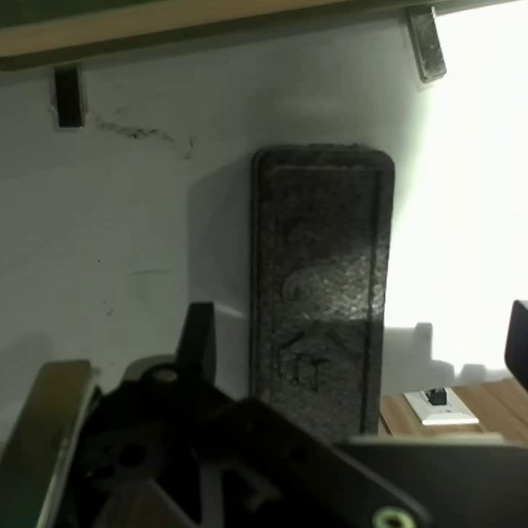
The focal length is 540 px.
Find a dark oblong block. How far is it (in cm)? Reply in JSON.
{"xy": [321, 279], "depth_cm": 22.2}
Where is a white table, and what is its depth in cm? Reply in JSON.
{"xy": [128, 213], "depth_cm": 22.6}
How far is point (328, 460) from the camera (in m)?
0.080
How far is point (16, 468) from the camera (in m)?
0.084
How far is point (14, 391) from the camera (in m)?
0.243
